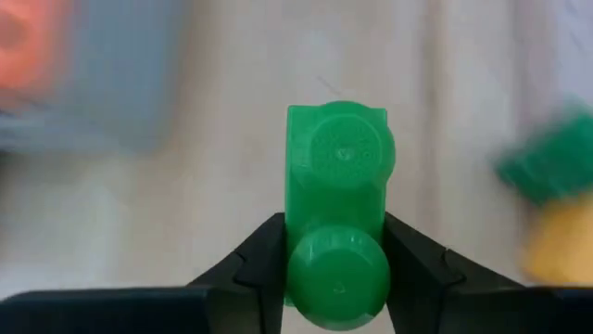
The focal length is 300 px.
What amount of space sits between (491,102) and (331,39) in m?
0.100

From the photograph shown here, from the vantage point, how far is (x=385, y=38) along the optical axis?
0.595ft

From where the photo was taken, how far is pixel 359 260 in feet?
0.240

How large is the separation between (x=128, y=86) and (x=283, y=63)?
0.109 metres

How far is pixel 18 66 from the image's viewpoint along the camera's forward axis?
0.221 meters

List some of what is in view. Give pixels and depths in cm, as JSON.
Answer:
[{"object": "green brick", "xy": [338, 186], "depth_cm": 7.9}]

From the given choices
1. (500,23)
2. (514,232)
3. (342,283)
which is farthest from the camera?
(500,23)

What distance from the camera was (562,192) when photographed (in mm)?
140

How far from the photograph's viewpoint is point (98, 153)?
0.204m

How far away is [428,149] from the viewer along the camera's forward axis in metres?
0.165

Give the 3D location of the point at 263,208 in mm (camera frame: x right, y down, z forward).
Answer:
(-21, 22, 176)

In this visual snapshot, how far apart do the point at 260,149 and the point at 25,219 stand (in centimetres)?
17.3

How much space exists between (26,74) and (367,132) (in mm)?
266

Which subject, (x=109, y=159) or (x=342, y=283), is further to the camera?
(x=109, y=159)

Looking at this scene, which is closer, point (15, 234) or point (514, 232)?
point (514, 232)

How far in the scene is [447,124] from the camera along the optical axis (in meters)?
0.166

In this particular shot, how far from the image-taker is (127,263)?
185 mm

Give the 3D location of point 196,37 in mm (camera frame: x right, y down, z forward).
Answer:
(-71, -92, 206)
